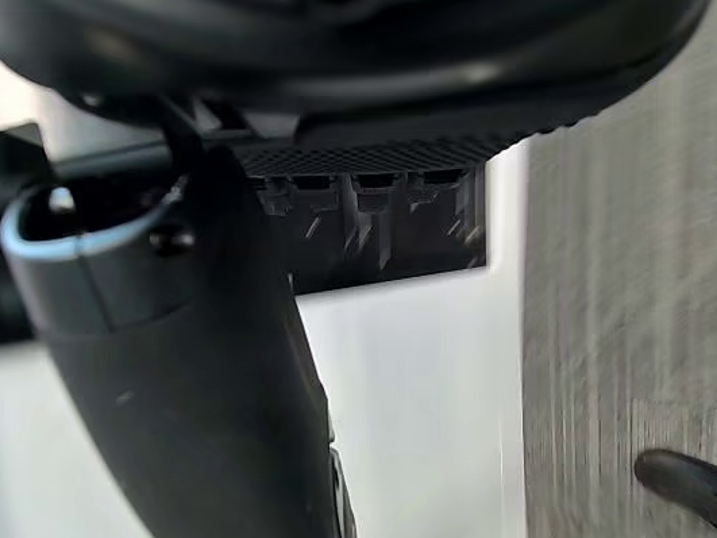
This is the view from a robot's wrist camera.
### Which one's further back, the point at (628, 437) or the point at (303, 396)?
The point at (628, 437).

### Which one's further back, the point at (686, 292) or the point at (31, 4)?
The point at (686, 292).

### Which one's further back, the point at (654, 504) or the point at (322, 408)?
The point at (654, 504).

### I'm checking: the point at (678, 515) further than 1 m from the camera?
No.

